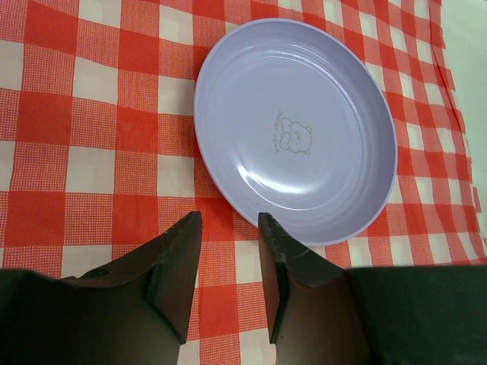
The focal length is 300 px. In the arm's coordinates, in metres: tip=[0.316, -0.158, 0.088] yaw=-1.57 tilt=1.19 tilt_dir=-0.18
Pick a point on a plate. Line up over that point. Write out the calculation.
Plate: pixel (294, 125)
Going straight down, the gripper lands at: (196, 234)
Gap right in the picture ~ 0.087 m
Gap up in the picture ~ 0.101 m
Picture right, in the arm's axes = (cos(yaw), sin(yaw)) = (cos(-1.57), sin(-1.57)) = (0.001, -1.000)
Picture up, in the arm's axes = (-sin(yaw), cos(yaw)) = (1.000, 0.001)
Move = gap right * picture right + gap up * picture up = 0.087 * (0.001, -1.000) + 0.101 * (1.000, 0.001) = (0.101, -0.087) m
Target = tip + move = (0.316, -0.158) + (0.101, -0.087) = (0.417, -0.245) m
Length of the move = sqrt(0.101**2 + (-0.087)**2) = 0.133 m
Lined up already (within 0.02 m)? 0.133 >= 0.02, so no
